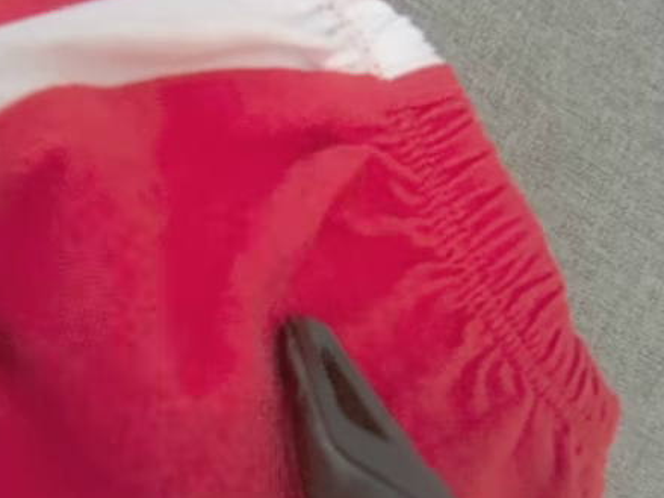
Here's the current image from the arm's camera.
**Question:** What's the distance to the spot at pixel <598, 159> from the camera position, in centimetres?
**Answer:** About 18.0 centimetres.

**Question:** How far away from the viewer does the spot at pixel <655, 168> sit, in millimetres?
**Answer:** About 187 millimetres.

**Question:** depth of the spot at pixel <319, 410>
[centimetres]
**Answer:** About 9.1 centimetres.

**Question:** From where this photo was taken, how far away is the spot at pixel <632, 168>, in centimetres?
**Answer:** About 18.4 centimetres.

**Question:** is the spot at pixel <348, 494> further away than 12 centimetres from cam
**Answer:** Nope.

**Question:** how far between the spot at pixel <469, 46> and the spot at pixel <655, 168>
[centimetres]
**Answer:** About 5.4 centimetres.

